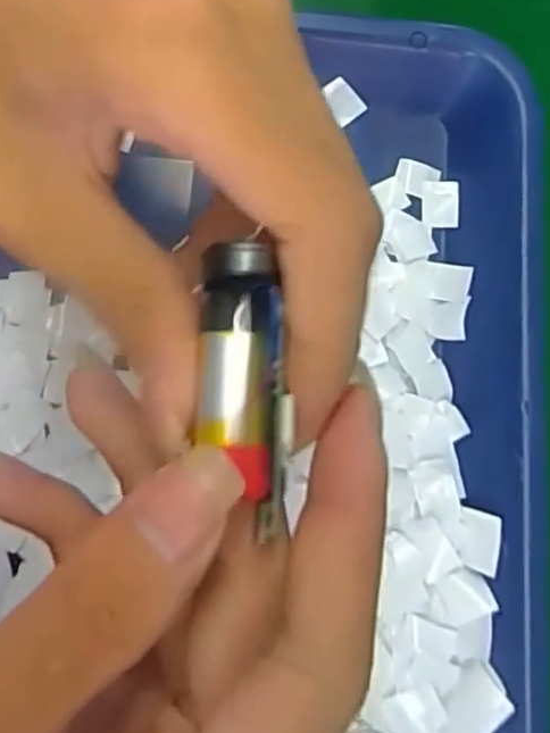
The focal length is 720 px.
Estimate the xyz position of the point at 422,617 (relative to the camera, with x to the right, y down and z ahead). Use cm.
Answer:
(5.2, 8.1, 28.4)

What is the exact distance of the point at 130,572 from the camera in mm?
130

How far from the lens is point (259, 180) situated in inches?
4.52

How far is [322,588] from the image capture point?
0.430 ft

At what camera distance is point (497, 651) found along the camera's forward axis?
0.281 m

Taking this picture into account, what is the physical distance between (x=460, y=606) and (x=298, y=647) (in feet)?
0.570

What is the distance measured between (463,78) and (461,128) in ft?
0.073

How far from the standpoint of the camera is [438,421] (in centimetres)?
29.5

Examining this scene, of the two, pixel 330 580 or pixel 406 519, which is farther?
pixel 406 519

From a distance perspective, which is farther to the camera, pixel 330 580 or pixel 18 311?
pixel 18 311

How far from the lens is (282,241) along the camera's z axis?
12.2cm

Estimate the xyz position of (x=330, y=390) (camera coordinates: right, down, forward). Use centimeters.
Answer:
(1.0, 0.2, 13.5)

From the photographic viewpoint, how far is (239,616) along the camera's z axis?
0.145 metres

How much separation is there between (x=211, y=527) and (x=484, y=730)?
192 mm

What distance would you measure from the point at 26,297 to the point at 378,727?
0.665ft

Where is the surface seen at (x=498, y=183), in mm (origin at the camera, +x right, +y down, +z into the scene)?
(96, -81, 298)

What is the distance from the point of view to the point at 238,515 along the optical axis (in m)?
0.150

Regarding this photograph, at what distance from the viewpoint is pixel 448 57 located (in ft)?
0.920
